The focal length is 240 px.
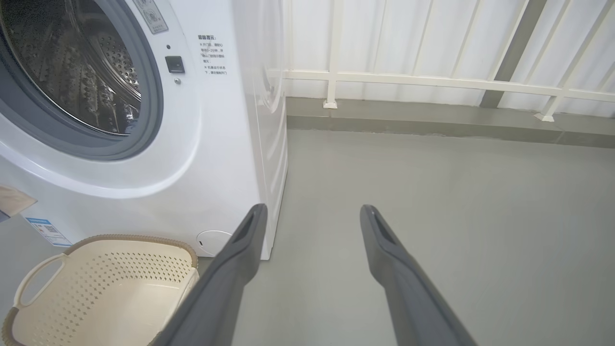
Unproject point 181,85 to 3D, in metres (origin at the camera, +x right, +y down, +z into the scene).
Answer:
(-0.167, -0.120, 0.321)

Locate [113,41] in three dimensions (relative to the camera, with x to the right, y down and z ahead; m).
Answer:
(-0.467, -0.327, 0.560)

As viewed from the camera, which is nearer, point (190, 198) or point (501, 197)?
point (190, 198)

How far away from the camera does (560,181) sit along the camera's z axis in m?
0.768

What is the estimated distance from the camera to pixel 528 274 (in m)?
0.516

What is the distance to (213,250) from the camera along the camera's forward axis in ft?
1.715

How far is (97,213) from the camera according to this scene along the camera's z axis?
1.547 feet

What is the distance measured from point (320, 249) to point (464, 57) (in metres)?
1.036

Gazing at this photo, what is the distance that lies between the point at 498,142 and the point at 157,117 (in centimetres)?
121.9

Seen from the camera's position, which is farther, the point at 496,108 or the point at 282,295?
the point at 496,108

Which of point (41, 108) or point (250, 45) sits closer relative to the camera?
point (250, 45)

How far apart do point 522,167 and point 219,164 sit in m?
1.050

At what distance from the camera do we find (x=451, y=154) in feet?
2.976

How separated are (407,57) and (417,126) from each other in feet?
1.005

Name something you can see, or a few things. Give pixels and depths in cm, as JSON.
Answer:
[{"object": "white railing", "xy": [433, 81], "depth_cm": 100.8}]

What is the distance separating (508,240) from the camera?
59.1 cm

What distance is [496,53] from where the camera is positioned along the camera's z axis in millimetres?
965

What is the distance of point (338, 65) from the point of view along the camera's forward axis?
41.30 inches
